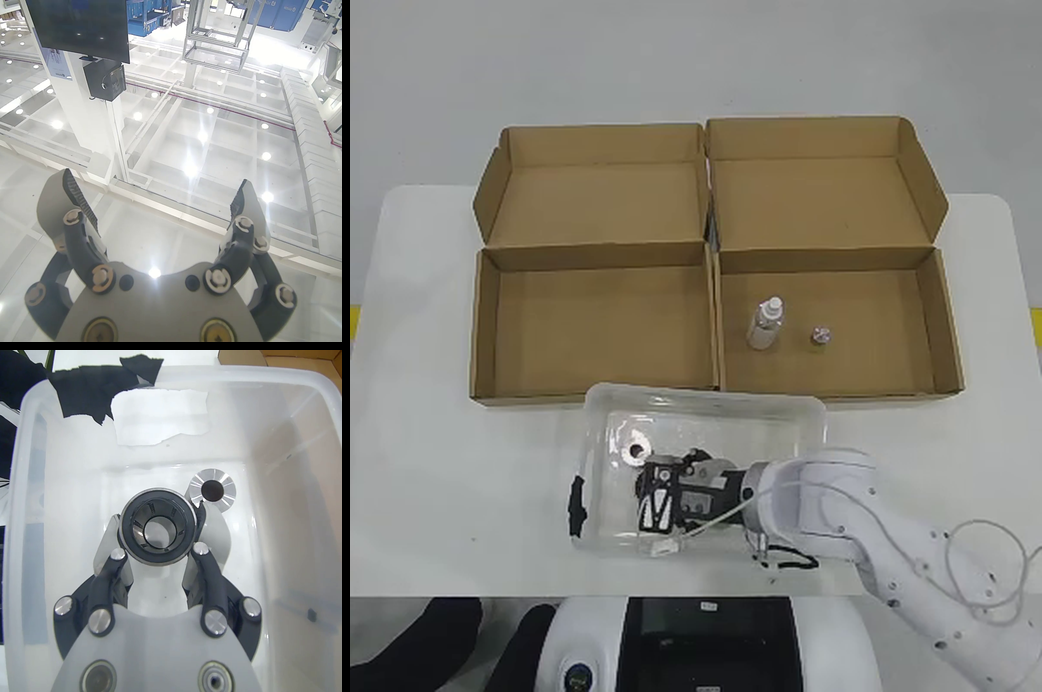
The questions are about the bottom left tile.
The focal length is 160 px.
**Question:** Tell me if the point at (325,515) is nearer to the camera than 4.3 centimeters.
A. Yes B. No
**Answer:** B

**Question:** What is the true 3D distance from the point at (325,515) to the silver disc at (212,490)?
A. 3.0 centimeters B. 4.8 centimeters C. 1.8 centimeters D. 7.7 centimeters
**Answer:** D

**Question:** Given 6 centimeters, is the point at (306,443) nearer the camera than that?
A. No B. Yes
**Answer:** A

